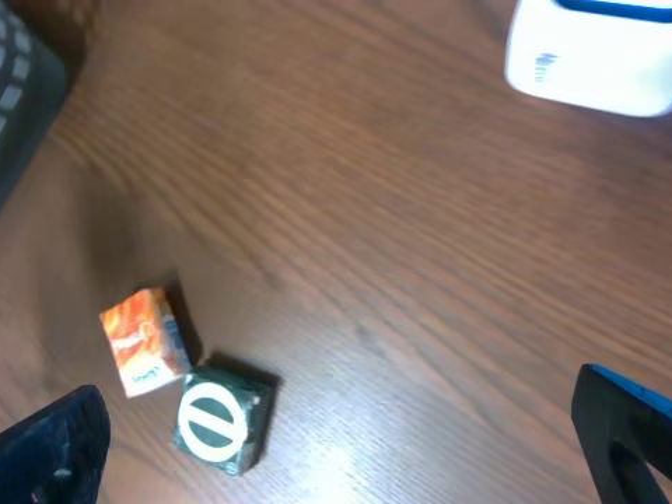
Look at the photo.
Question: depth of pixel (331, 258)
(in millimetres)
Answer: Depth: 329mm.

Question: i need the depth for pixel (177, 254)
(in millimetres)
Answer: 379mm, roughly.

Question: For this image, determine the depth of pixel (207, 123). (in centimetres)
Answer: The depth is 37.7cm.

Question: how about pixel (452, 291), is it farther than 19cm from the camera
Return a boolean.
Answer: True

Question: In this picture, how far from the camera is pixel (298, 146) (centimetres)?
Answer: Maybe 34.4cm.

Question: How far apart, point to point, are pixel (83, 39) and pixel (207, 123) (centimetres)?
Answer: I get 18.6cm.

